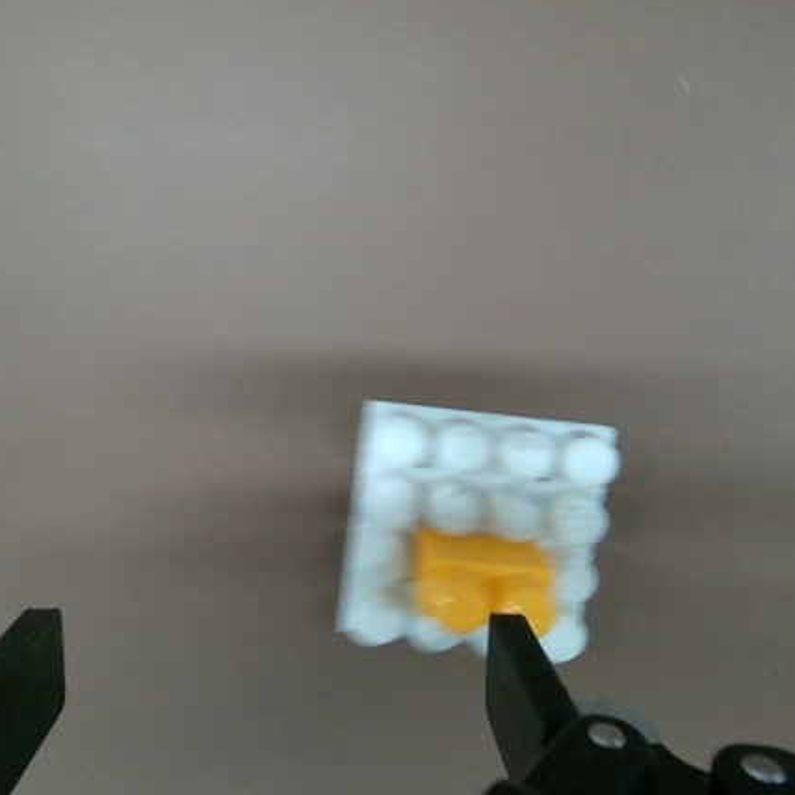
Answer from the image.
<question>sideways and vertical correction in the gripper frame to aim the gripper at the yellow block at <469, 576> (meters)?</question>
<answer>right by 0.080 meters and down by 0.058 meters</answer>
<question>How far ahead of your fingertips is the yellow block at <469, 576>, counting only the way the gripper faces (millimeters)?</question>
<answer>175 millimeters</answer>
